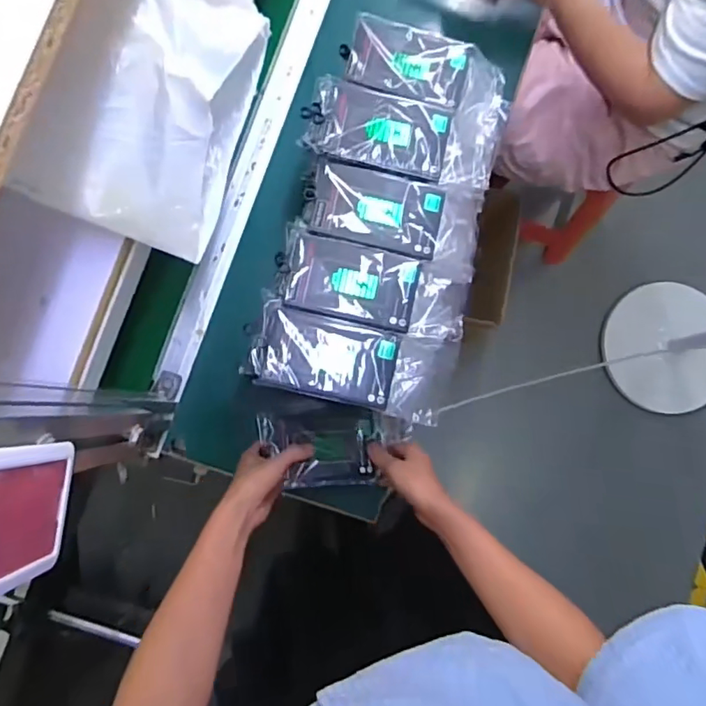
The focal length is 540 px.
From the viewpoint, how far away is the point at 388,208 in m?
0.576

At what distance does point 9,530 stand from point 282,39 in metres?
0.740

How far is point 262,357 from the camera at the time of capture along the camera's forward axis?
0.569 meters

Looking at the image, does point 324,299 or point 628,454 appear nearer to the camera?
point 324,299

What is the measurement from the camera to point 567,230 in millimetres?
1378

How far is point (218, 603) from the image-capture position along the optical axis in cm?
50.3

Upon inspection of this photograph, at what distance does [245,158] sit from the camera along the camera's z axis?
0.756 m

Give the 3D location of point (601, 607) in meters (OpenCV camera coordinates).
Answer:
(0.681, 0.697, 1.476)

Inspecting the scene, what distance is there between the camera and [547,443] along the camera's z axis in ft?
5.124

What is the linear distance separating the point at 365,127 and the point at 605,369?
1.133 metres

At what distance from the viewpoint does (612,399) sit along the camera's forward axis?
147.0 cm

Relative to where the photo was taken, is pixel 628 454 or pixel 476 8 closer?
pixel 476 8

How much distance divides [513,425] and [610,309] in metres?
0.415

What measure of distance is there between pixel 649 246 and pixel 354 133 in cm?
171.0

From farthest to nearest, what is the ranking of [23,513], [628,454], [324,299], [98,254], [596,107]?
[628,454] → [596,107] → [324,299] → [98,254] → [23,513]

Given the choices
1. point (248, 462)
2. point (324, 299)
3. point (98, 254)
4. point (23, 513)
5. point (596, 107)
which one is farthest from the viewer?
point (596, 107)

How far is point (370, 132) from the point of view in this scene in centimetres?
58.2

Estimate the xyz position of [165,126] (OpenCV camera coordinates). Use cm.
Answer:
(-14.2, -17.1, 41.5)

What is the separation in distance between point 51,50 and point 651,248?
206.5 centimetres

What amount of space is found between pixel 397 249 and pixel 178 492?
2.936 feet

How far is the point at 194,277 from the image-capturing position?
732 mm

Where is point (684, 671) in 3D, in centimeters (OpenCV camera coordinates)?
(22.4, 21.6, 36.4)

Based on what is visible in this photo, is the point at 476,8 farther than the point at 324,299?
Yes
